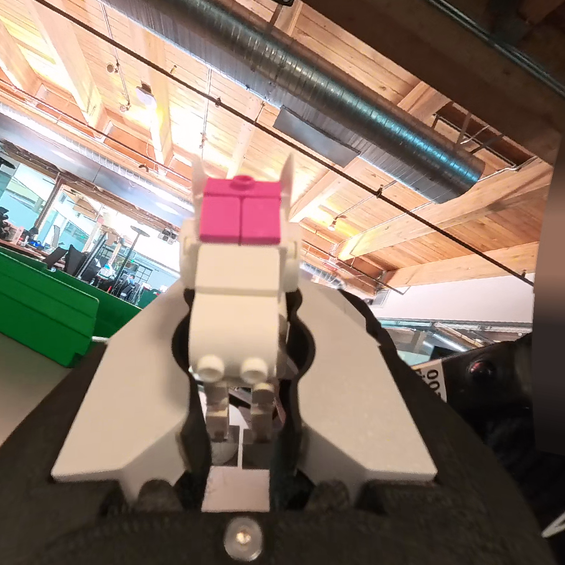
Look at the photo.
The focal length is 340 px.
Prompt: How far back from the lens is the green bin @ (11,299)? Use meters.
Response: approx. 0.430 meters

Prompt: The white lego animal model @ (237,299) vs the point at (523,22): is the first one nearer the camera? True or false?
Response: true

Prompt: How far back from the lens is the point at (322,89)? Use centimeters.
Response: approx. 243.1 centimeters

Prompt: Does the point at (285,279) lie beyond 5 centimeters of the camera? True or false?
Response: true

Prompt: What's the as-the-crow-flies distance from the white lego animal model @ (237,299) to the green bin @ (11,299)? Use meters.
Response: approx. 0.520 meters

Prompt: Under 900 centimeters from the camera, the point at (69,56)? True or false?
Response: true

